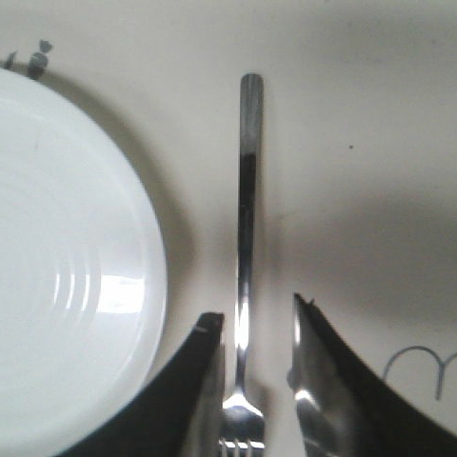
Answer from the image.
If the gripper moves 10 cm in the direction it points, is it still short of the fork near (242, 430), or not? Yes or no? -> no
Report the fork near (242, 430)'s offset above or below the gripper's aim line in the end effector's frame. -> 83 mm down
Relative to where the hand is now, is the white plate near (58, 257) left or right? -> left
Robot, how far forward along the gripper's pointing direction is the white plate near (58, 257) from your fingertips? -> 92 mm
